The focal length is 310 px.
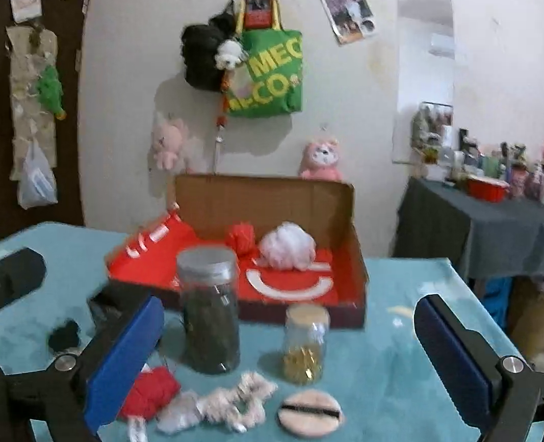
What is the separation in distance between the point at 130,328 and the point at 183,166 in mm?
1520

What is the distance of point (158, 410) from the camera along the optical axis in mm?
227

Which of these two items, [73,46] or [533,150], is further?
[73,46]

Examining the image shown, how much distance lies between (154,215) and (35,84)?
3.200ft

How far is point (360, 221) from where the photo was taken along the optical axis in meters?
1.48

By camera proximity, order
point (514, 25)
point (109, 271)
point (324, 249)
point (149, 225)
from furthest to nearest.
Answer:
point (514, 25) > point (324, 249) > point (149, 225) > point (109, 271)

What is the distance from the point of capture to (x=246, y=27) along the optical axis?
3.867ft

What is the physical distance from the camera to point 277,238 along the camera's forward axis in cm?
51.7

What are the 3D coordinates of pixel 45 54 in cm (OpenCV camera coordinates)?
(-117.7, -82.5, 112.7)

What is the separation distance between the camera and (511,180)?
100.4 centimetres

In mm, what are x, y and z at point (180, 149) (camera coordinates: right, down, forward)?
(-454, -350, 1478)

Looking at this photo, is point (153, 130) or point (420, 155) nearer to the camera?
point (420, 155)

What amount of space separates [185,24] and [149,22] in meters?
0.22

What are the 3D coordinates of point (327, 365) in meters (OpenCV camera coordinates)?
(0.058, 0.157, 0.311)

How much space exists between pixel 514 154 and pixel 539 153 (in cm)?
29.8

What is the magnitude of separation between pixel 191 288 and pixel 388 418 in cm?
21.5

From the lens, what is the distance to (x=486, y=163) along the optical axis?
117.2 cm

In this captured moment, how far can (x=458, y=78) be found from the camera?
1.20 meters

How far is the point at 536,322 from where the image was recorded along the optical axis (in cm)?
94.5

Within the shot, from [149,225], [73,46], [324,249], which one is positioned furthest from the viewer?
[73,46]

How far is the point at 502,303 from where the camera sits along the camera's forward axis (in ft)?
3.38

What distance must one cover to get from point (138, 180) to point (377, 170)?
1.24 metres

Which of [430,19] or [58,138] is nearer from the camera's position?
[430,19]
